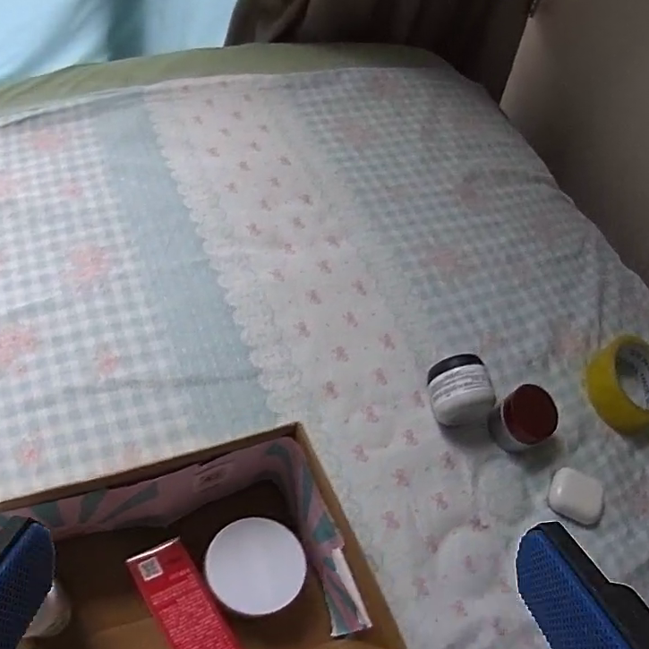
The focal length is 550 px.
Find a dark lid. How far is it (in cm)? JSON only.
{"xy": [456, 362], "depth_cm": 45.2}
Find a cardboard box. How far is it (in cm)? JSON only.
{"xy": [358, 607], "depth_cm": 31.9}
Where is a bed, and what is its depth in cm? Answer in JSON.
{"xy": [108, 268], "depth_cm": 49.3}
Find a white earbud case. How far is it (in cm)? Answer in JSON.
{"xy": [576, 496], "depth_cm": 44.5}
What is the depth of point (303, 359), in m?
0.483
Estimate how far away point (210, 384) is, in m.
0.458
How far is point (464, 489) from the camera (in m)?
0.452
